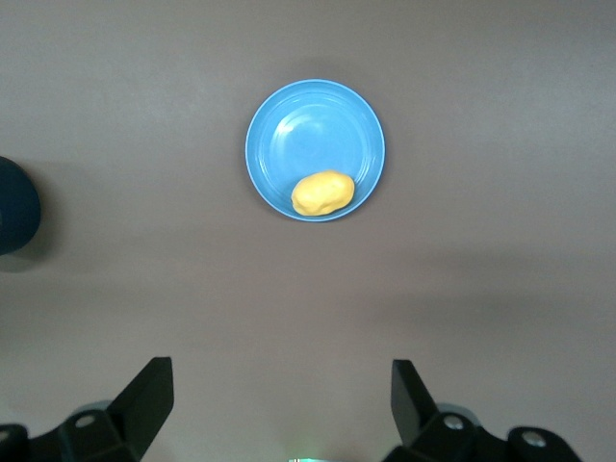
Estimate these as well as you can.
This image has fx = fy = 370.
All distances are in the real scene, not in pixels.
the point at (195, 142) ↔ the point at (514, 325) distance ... 57.7 cm
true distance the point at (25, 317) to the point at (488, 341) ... 77.7 cm
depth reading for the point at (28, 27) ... 53.9 cm
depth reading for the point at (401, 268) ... 58.4 cm
